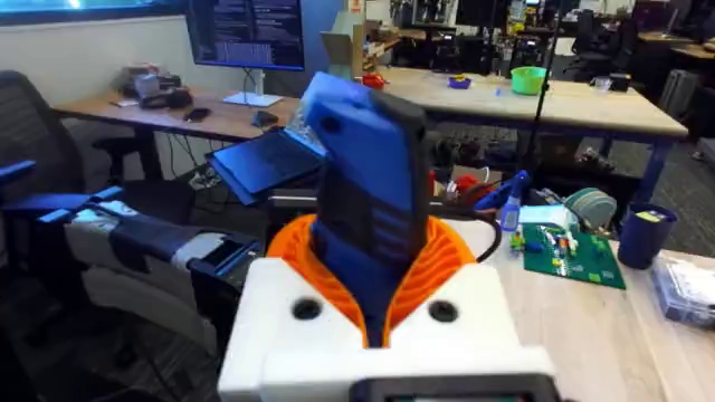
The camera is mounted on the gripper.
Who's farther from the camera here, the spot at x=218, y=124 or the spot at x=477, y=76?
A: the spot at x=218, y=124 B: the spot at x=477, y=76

B

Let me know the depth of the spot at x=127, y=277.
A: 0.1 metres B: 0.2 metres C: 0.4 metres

C

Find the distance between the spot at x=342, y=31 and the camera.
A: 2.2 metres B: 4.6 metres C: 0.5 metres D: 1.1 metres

A

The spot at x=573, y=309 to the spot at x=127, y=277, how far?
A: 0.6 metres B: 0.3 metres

A

